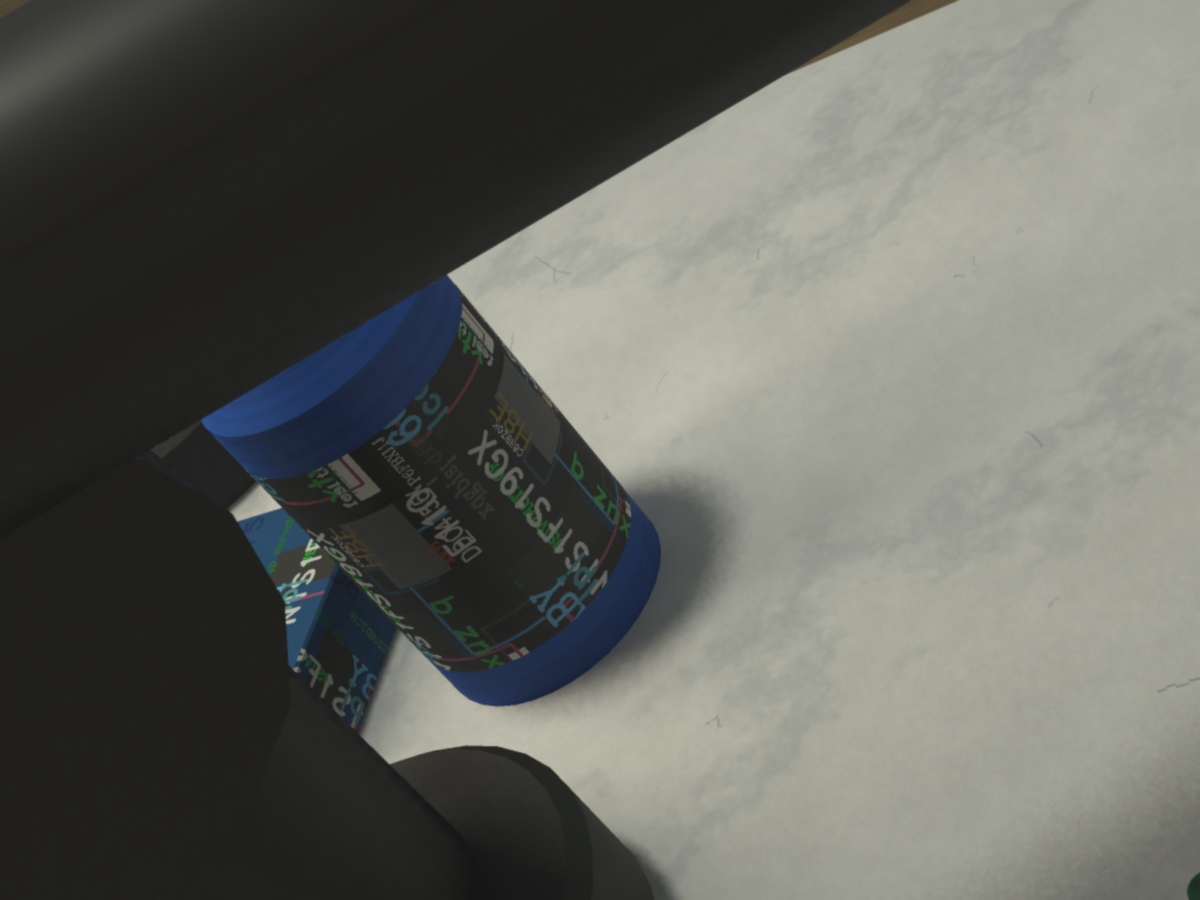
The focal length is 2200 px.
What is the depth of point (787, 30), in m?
0.33
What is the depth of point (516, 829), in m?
0.48
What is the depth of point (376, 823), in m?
0.44
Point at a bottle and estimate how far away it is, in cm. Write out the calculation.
Position in the image: (452, 497)
Edge pixels: (352, 580), (558, 410)
Span in the image = sqrt((558 - 352)**2 + (580 - 410)**2) = 267 px
Physical span ~ 6.7 cm
Depth = focal length * physical span / span in the image = 2200 * 6.7 / 267 = 55.2 cm
